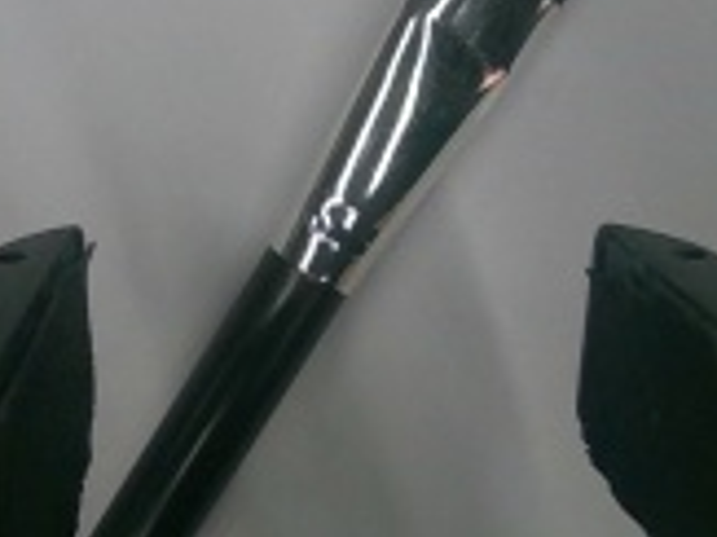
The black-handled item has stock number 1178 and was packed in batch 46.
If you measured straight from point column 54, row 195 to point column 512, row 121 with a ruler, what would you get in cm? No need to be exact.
6 centimetres
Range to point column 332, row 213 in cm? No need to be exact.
12 centimetres
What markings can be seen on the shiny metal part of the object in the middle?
It has bright white streaks of reflected light running along it.
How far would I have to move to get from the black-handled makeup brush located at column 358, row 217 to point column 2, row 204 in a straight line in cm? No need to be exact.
5 centimetres
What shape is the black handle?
A long, straight rod
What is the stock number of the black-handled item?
Its stock number is 1178.
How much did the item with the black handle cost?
Can't tell from the photo.
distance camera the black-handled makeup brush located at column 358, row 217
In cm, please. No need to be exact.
12 centimetres
